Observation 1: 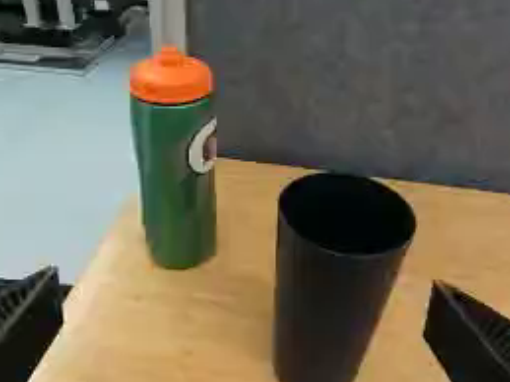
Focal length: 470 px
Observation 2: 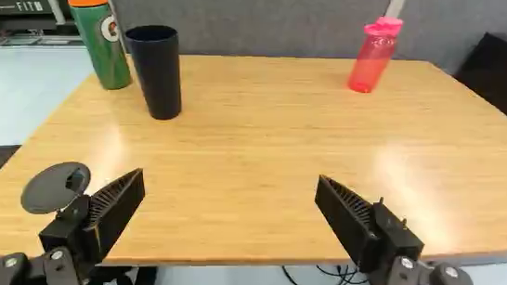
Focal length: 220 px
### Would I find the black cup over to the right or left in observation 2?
left

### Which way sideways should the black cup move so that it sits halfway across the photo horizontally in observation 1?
left

